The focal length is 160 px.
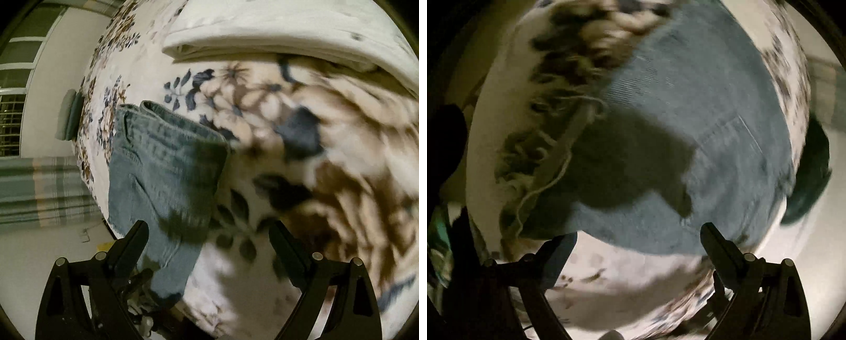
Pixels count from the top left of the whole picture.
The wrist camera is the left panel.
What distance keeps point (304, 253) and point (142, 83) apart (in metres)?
0.33

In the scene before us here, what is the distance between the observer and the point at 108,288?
4.5cm

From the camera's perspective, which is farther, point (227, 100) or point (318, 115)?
point (227, 100)

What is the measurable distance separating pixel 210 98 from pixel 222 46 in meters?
0.06

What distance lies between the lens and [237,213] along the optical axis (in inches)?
6.43

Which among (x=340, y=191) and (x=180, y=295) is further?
(x=180, y=295)

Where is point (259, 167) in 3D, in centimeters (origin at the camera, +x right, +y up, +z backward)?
(4.9, 0.9, -14.3)

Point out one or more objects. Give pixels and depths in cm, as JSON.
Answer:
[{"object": "floral bedspread", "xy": [262, 110], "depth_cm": 13.3}]

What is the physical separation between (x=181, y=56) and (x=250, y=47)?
10.2cm

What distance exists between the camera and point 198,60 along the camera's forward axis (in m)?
0.17

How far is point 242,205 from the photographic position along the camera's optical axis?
159 mm

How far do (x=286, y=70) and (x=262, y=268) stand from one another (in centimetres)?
20.6

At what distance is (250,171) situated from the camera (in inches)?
5.84

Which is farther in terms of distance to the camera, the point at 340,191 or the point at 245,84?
the point at 245,84

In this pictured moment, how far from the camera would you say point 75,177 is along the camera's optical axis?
1.10 metres

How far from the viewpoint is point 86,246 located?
1.10 meters

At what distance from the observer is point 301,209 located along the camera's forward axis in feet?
0.40

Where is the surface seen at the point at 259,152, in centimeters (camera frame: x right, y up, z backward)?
(4.8, 2.3, -14.1)
